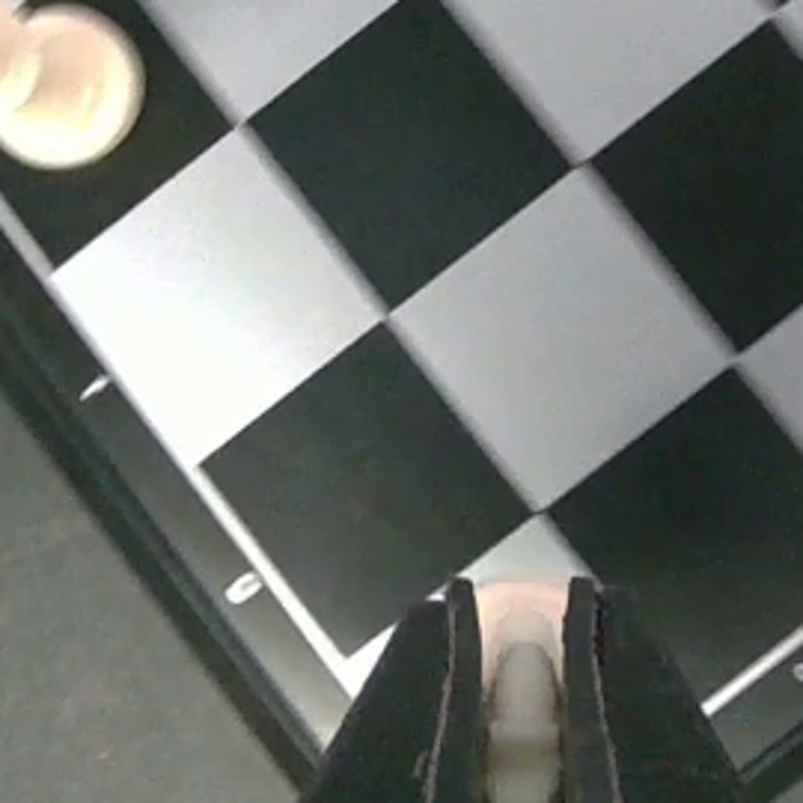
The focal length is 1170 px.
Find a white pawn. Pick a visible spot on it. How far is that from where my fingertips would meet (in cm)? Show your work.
Where the fingertips would meet: at (518, 658), depth ~ 9.6 cm
White pawn: at (75, 114), depth ~ 14.3 cm
Forward = object depth - fingertip depth = 14.3 - 9.6 = 4.7 cm
Right of the fingertips ~ -5.3 cm
Down from the fingertips ~ -5.0 cm
Distance = sqrt(forward**2 + right**2 + down**2) = sqrt(4.7**2 + (-5.3)**2 + (-5.0)**2) = 8.7 cm
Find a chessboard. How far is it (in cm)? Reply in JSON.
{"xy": [783, 28], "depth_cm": 14.8}
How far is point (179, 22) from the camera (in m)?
0.153
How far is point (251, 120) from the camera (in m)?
0.151
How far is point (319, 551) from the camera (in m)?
0.148
